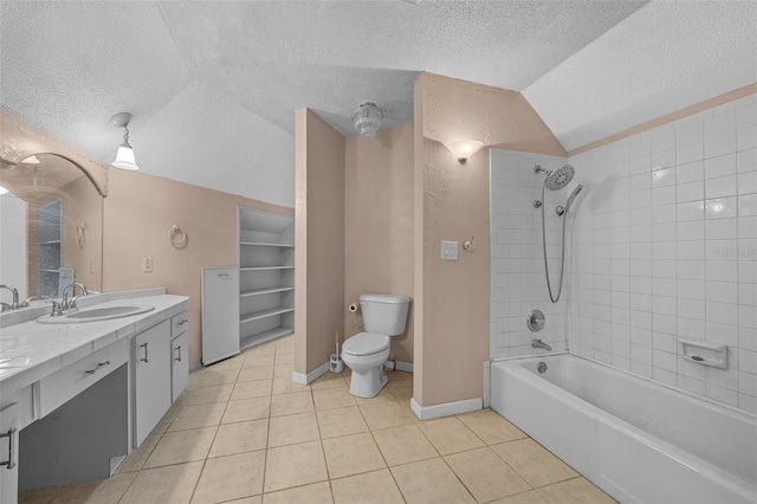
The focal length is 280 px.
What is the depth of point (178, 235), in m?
2.521
